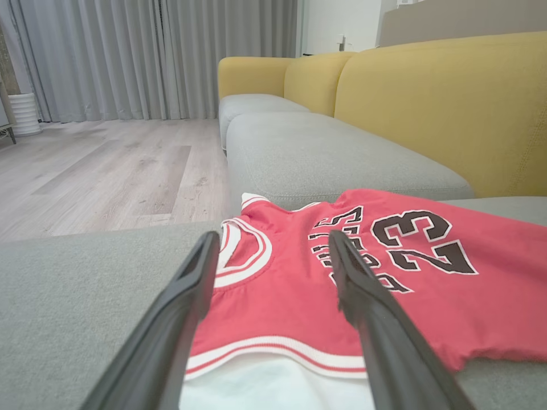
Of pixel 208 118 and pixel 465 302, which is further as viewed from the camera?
pixel 208 118

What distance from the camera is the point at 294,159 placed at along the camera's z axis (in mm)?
706

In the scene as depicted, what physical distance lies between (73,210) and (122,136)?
1.49m

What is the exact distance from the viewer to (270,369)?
0.555ft

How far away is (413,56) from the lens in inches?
38.46

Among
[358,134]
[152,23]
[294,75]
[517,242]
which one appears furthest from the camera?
[152,23]

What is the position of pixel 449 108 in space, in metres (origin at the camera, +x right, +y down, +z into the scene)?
(0.500, -0.275, 0.794)

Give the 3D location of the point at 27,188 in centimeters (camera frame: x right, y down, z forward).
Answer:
(-128.4, -8.9, 141.6)

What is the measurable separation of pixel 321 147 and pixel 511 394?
0.68m

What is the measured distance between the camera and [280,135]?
0.93 meters

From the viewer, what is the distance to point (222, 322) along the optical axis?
0.677 ft

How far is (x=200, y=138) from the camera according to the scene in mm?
2454

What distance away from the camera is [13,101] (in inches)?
90.36

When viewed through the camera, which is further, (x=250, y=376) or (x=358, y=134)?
(x=358, y=134)

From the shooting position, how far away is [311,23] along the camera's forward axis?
2707mm

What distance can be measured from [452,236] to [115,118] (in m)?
3.70

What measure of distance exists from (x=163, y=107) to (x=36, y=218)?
8.123ft
